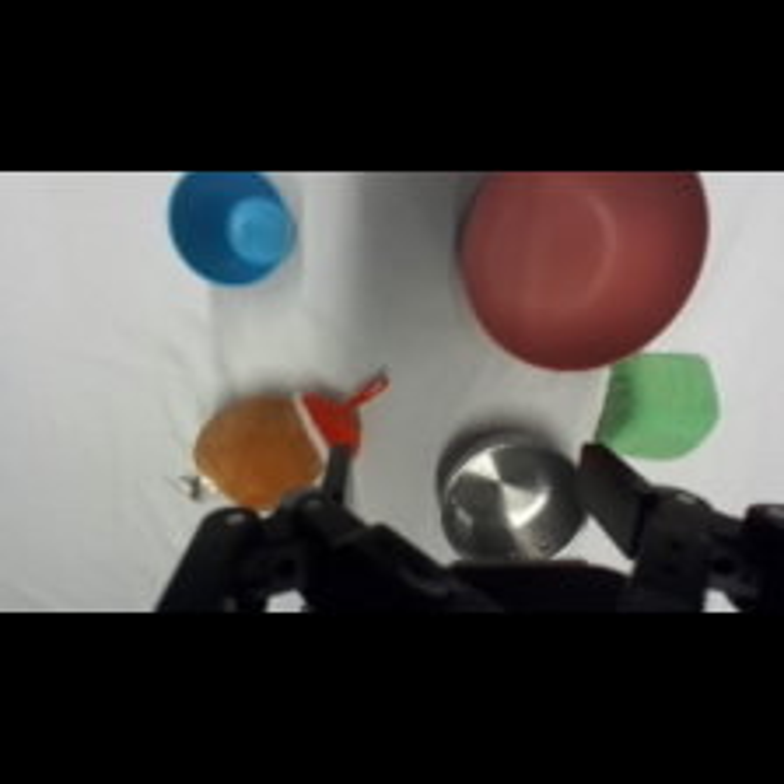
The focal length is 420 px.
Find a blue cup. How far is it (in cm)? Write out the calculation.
Position in the image: (232, 225)
Edge pixels: (169, 229), (292, 229)
Span in the image = 292 - 169 = 123 px
True span ≈ 9.7 cm
Depth = focal length · true span / span in the image = 420 · 9.7 / 123 = 33.1 cm
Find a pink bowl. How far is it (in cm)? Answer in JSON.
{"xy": [582, 264], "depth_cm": 36.4}
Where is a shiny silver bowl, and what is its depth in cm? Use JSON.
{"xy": [509, 498], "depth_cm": 41.6}
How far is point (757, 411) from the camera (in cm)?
41.3
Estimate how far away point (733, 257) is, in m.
0.37
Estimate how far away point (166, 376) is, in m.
0.39
